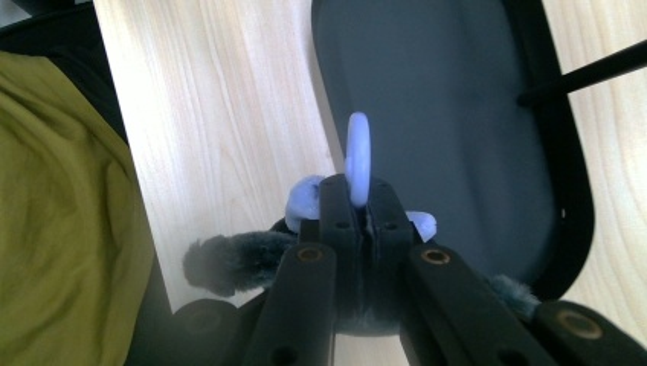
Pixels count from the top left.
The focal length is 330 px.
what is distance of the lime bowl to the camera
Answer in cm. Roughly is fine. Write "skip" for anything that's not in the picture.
skip
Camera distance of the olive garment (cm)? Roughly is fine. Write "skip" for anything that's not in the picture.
30 centimetres
